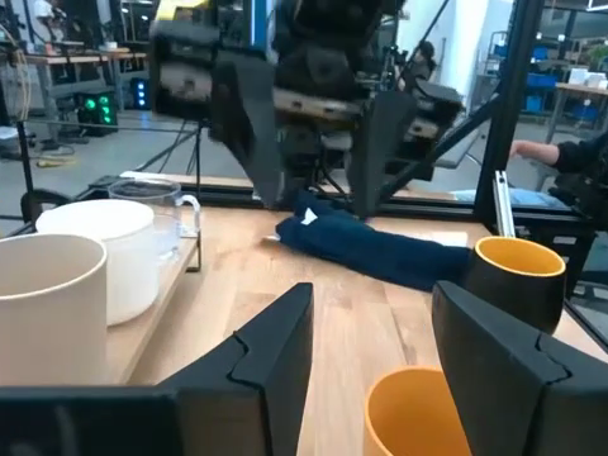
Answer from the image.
Suppose a coordinate system puts the beige cup near (12, 270) at a lower x than the orange cup near (414, 428). Toward which image side, left or right, does x increase?
A: left B: right
-> B
If the image were spun half a turn in its own plane, would the orange cup near (414, 428) lie to the right or left of the beige cup near (12, 270)?
A: left B: right
-> A
In standard image coordinates, where y grows downward, which of the orange cup near (414, 428) or the beige cup near (12, 270) has the smaller y value?
A: the beige cup B: the orange cup
-> A
